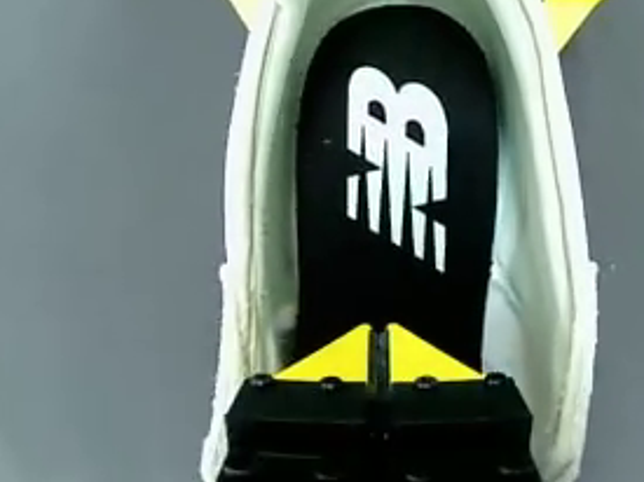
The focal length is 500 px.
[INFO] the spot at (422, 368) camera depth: 9 cm
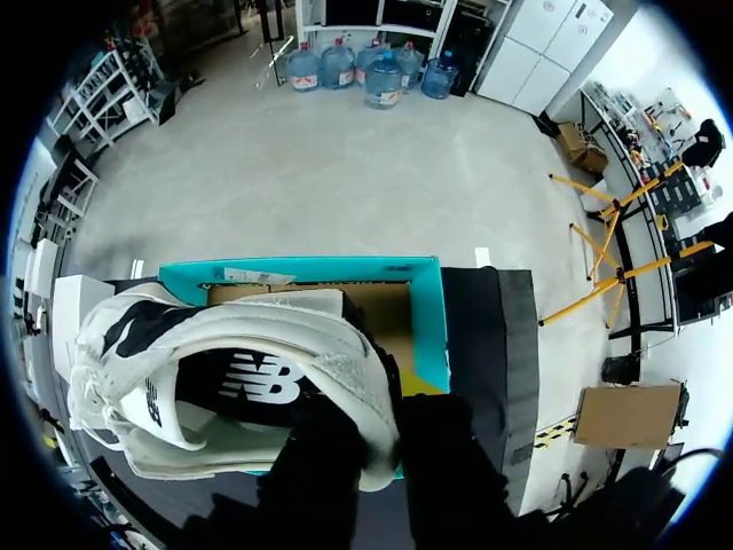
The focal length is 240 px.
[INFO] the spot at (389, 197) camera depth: 134 cm
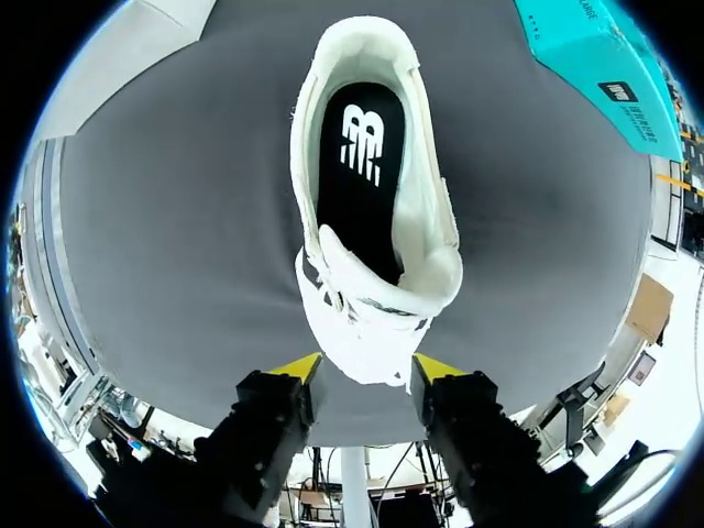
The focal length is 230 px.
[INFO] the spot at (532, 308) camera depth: 27 cm
